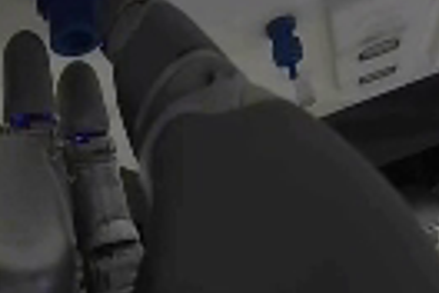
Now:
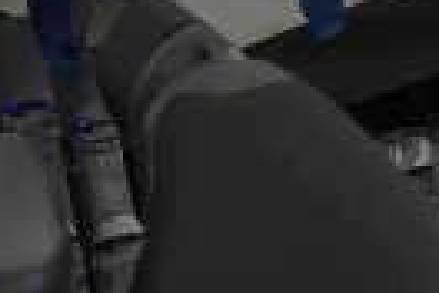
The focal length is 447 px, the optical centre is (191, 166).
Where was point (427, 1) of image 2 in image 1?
[370, 113]
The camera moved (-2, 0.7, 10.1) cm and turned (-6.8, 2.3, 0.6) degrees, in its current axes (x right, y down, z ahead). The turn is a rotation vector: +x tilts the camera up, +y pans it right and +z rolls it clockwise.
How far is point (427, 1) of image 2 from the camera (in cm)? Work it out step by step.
In image 1: (370, 113)
Lens distortion: too large to triangulate
Depth ~ 27.5 cm
